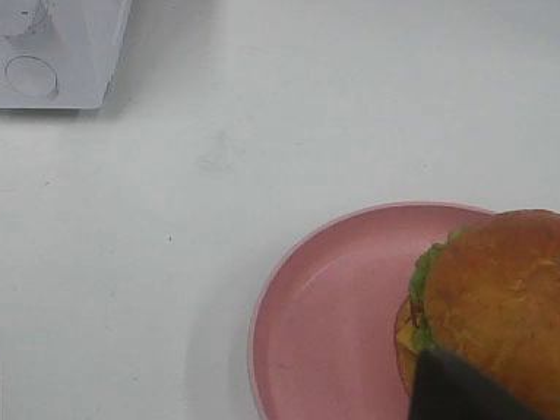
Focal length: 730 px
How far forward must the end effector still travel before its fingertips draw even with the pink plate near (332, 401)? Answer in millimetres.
217 millimetres
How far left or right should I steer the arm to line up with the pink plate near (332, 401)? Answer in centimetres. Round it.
7 centimetres to the right
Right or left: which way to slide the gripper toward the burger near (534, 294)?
Right
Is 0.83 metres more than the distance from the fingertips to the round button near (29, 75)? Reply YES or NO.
YES
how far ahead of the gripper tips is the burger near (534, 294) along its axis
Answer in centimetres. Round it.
17 centimetres
